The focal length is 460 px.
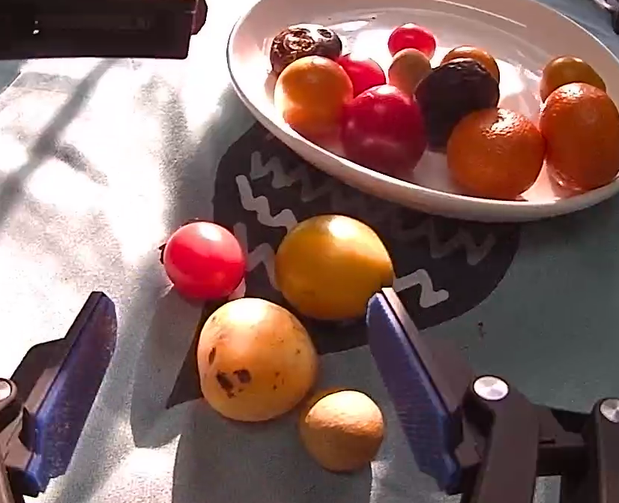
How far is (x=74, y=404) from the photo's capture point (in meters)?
0.087

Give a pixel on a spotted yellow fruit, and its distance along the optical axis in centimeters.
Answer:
(255, 357), 13.1 centimeters

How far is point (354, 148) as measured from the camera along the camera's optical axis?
0.647 ft

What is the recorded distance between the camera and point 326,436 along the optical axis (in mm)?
130

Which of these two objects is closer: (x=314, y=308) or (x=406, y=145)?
(x=314, y=308)

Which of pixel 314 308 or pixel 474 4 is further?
pixel 474 4

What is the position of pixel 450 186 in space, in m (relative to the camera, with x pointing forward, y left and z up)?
(0.205, -0.065, 0.028)

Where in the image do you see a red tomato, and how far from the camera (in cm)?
(204, 260), 16.4 cm

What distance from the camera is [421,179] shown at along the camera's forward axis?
21.1cm

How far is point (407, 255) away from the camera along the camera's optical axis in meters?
0.195

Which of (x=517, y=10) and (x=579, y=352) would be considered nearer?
(x=579, y=352)

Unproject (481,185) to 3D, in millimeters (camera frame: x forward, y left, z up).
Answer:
(186, -74, 26)

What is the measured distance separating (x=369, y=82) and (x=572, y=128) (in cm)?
10.7

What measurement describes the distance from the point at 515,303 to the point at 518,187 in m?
0.048

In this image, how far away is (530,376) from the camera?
0.521 feet

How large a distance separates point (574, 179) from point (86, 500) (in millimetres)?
221

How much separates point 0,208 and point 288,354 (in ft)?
0.569

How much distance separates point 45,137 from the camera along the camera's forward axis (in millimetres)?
235

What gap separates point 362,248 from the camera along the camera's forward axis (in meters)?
0.155
